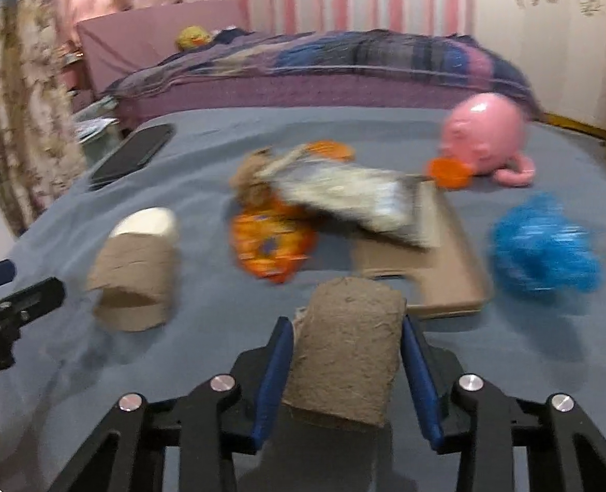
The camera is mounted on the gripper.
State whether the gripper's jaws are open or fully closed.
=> Open, around a cardboard piece.
Guess how far the crumpled blue plastic bag at (543, 247) is from the lens. (Unit: m) Answer in a sentence.
=> It's about 0.136 m away.
Could you estimate how far the silver foil bag at (365, 200) is from the camera in m? Tell me briefly.
=> 0.201 m or so.
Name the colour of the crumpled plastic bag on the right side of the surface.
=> The crumpled plastic bag is bright blue.
I need to know: is the orange wrapper at (270, 242) over 0.3 m from the camera?
=> no
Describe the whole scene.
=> A black gripper with blue pads is at a brown cardboard piece above a grey-blue cloth surface. Scattered on the surface are a cardboard roll, wrappers, a flat piece of cardboard, a crumpled plastic bag, a rounded pink object and a dark phone-like object. A bed with a striped, patterned cover stands in the background.
When you look at this picture and think about how far things are from the camera, which would you say is nearer, the flat cardboard box at (441, 263) or the brown cardboard tube at (345, 355)? Answer in a sentence.
=> I'd say the brown cardboard tube.
